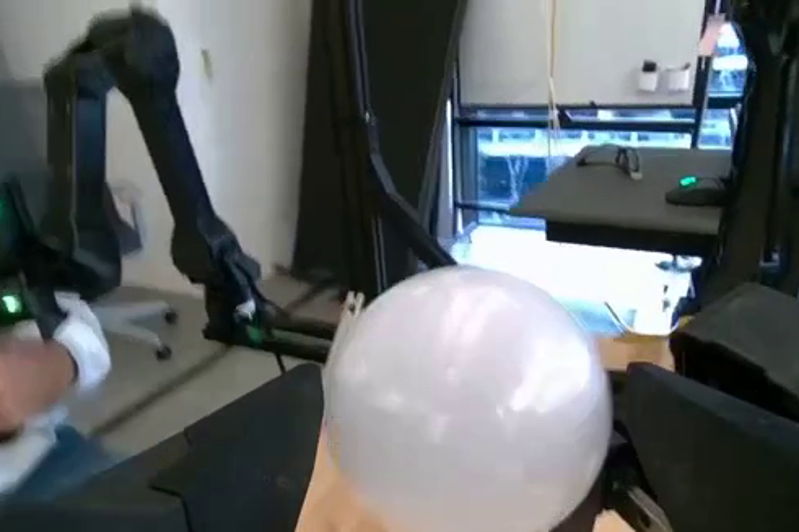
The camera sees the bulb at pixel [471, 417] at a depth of 9.5 centimeters.
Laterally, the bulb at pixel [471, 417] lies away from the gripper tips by 0.3 centimeters left.
